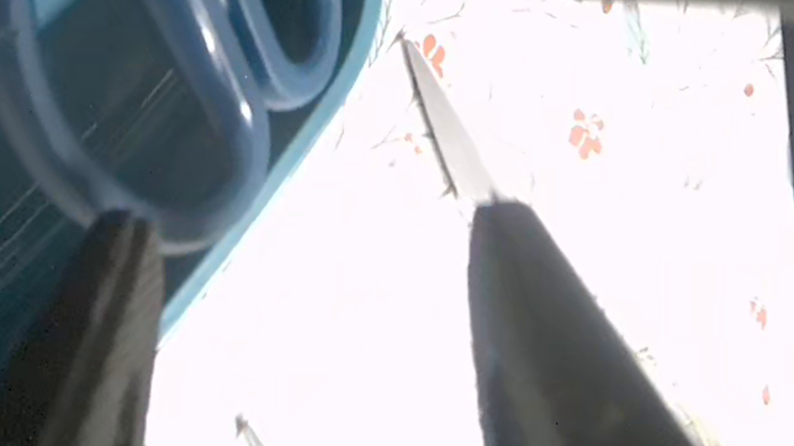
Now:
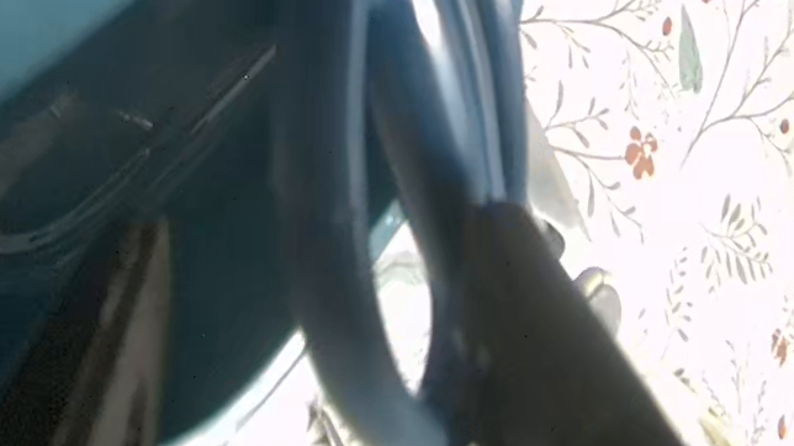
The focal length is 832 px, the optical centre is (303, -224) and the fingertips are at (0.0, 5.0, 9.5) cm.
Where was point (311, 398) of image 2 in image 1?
[235, 416]
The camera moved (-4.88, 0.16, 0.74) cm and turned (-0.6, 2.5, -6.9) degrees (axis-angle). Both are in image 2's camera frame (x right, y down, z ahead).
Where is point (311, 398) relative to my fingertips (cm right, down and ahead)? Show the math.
In image 1: (235, 416)
Lens distortion: small
Without the rotation = (235, 416) rotated by (0.6, -2.5, 6.9) degrees = (123, 391)
Disparity in x = 123 - 311 = -188 px
Pixels from centre = 123 - 303 = -180 px
Depth = (focal length × move right - pixels from centre × move ahead) / disparity = (832 × (-4.88) - (-180) × 0.74) / (-188) = (-4060.16 - (-133.2)) / (-188) = -3926.96 / (-188) = 20.9 cm
Right of the camera ≈ 0.2 cm
Down from the camera ≈ 14.7 cm
From the fingertips = (right, down, depth) - fingertips = (0.2, 14.7, 20.9) - (0.0, 5.0, 9.5) = (0.2, 9.7, 11.4) cm
Is that point where the fingertips would close? no
